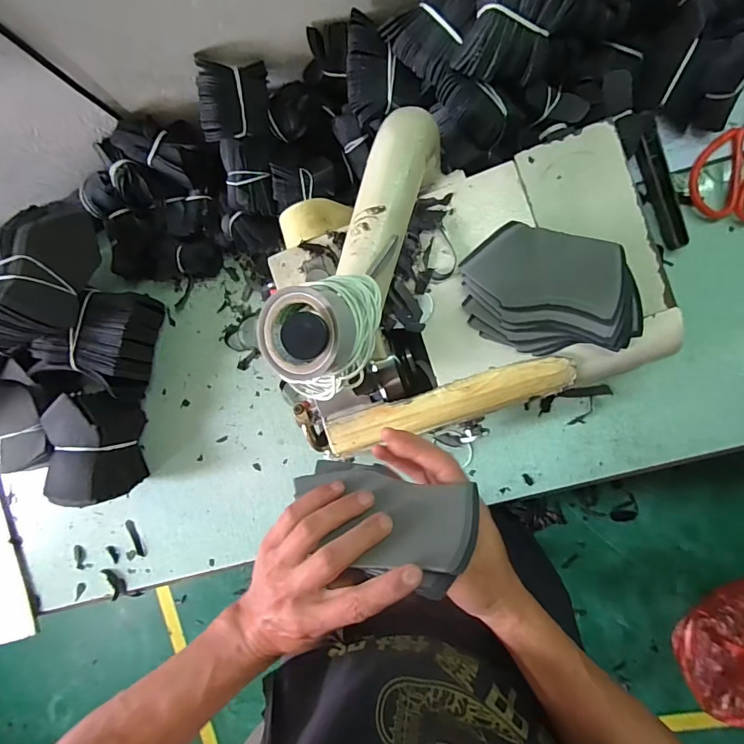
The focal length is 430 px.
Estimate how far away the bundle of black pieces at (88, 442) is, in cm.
57.0
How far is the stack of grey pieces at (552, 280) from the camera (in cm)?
38.9
